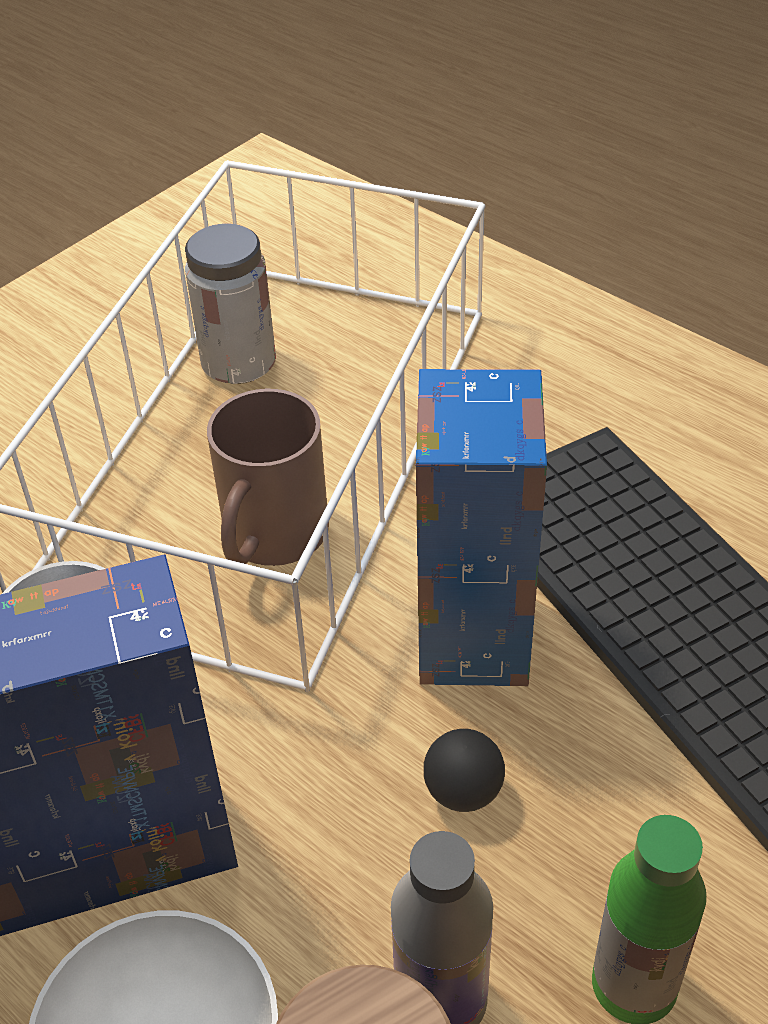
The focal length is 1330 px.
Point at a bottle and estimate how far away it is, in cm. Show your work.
Location: (650, 922)
Opposite edges: (604, 910), (698, 928)
Size in pixels = sqrt((698 - 604)^2 + (928 - 910)^2) = 96 px
Real size ≈ 4.6 cm
Depth = focal length * real size / size in pixels = 1330 * 4.6 / 96 = 63.7 cm
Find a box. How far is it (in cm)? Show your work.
Location: (478, 523)
Opposite edges: (417, 527), (541, 527)
Size in pixels = 541 - 417 = 124 px
Real size ≈ 7.0 cm
Depth = focal length * real size / size in pixels = 1330 * 7.0 / 124 = 75.1 cm
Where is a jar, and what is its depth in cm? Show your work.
Location: (230, 303)
Opposite edges: (218, 224), (244, 382)
Size in pixels = sqrt((244 - 218)^2 + (382 - 224)^2) = 160 px
Real size ≈ 12.5 cm
Depth = focal length * real size / size in pixels = 1330 * 12.5 / 160 = 103.9 cm
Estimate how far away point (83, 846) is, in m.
0.716
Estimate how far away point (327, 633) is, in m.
0.891
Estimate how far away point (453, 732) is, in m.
0.788
